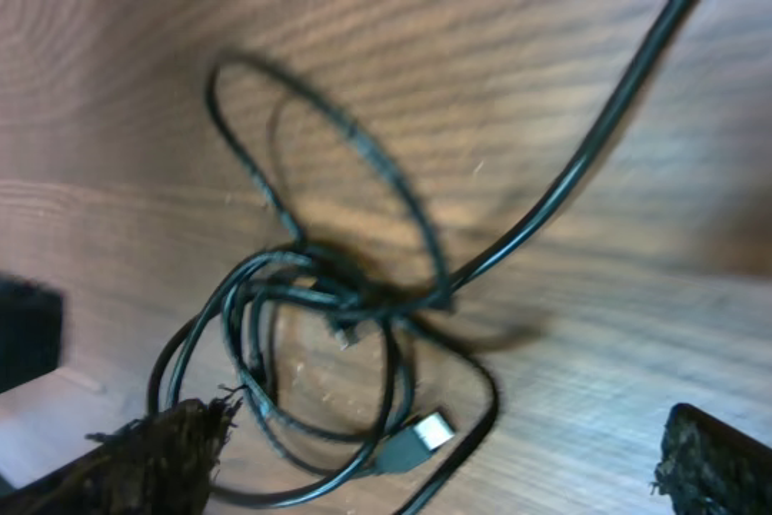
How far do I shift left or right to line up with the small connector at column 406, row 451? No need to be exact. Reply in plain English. From here, 17 mm left.
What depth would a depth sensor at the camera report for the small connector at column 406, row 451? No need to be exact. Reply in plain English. The small connector at column 406, row 451 sits about 197 mm away.
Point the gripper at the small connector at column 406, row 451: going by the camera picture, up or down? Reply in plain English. The answer is down.
